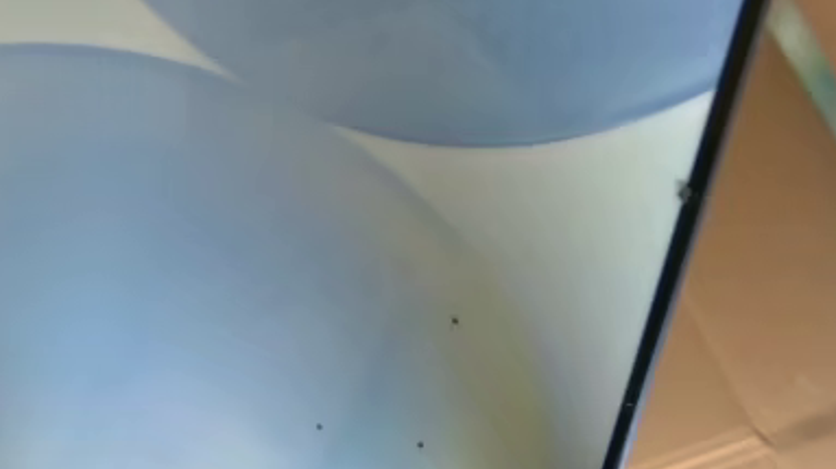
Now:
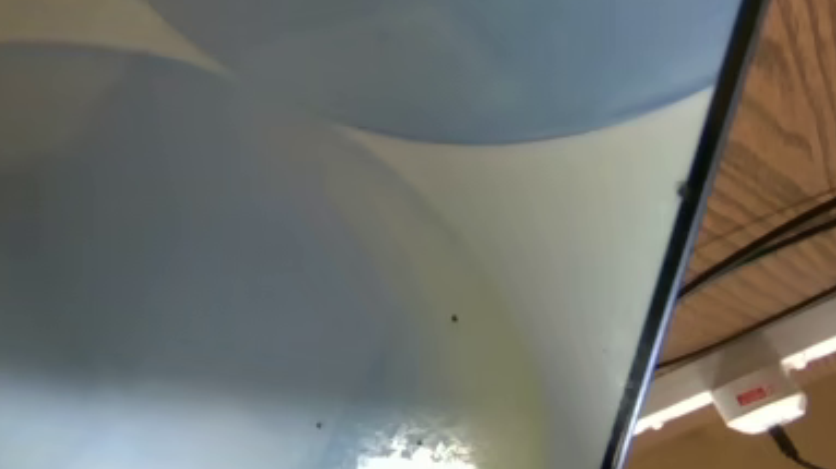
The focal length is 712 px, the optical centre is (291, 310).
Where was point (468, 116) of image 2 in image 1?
moved
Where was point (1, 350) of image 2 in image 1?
moved
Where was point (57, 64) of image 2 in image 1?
moved
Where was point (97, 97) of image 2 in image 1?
moved
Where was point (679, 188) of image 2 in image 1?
on the gripper
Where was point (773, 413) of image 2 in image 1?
hidden
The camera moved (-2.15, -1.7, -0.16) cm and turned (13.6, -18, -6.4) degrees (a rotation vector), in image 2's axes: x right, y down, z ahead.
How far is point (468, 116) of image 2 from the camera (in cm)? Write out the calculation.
Same point in image 1: it moved, so can't triangulate
Depth ≈ 6.1 cm
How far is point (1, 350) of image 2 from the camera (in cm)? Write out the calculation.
Same point in image 1: it moved, so can't triangulate
Depth ≈ 7.2 cm
